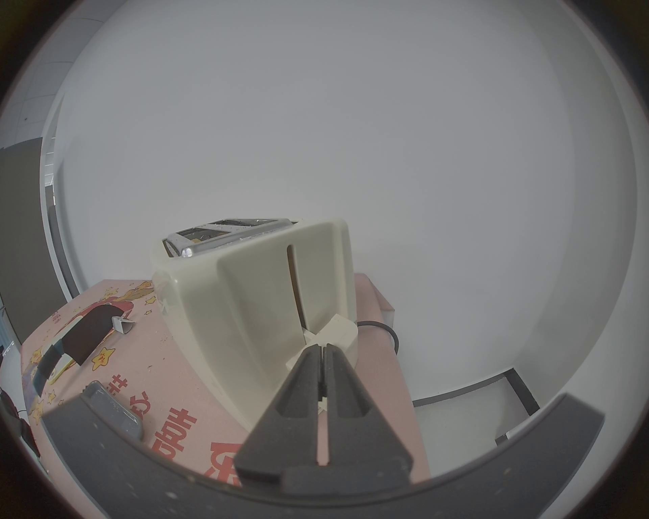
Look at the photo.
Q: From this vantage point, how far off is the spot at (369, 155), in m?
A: 0.285 metres
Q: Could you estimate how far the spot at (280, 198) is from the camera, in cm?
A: 32.2 centimetres
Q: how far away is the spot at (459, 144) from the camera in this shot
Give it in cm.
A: 25.6 centimetres
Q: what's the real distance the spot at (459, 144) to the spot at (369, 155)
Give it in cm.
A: 19.4 centimetres
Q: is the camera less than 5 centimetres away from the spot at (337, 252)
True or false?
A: False
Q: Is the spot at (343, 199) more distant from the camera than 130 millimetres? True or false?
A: True
